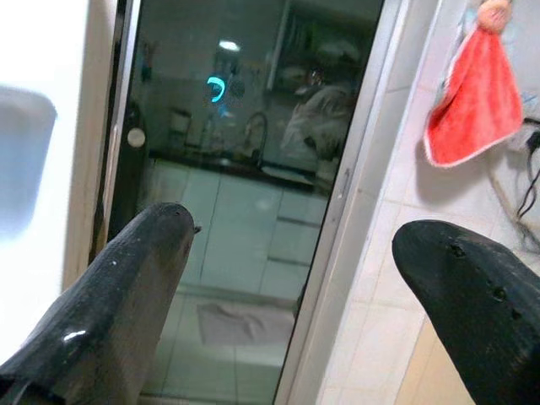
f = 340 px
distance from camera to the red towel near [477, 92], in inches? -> Around 27.4 inches
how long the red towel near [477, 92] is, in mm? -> Around 239 millimeters
